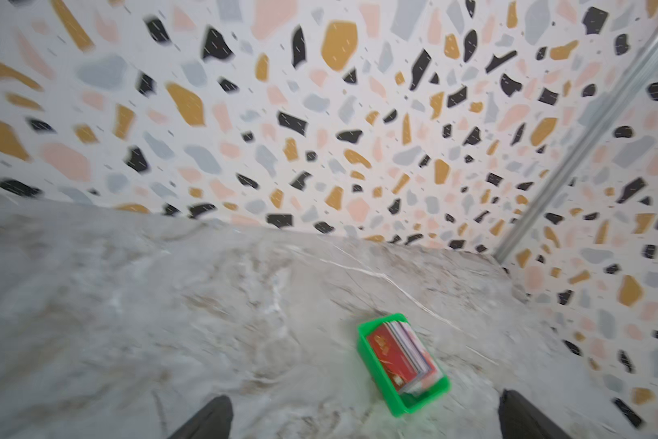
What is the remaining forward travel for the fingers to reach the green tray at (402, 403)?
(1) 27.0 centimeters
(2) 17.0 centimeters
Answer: (2)
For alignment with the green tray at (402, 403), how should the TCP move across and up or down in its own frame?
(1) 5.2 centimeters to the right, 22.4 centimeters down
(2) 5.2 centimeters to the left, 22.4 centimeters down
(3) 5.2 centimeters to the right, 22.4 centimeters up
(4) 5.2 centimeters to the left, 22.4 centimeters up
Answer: (1)
